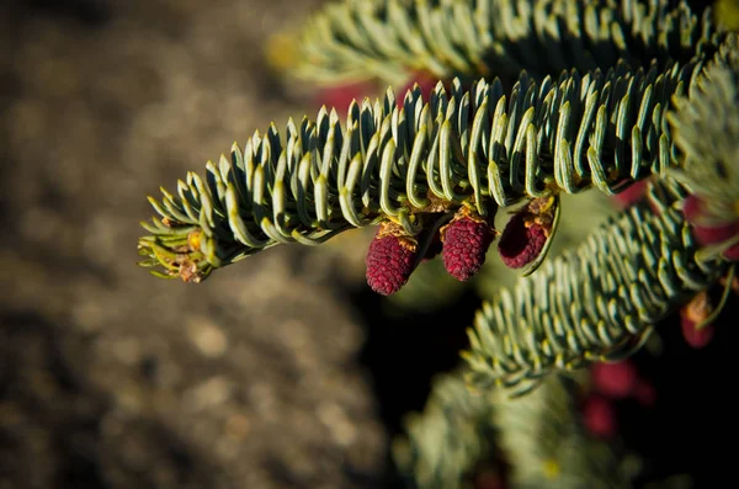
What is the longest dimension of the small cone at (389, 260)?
1 cm.

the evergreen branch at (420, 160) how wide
2 cm.

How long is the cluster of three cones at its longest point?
3 cm.

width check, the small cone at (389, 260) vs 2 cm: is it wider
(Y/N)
N.

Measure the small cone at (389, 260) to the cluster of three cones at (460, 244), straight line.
1 cm.

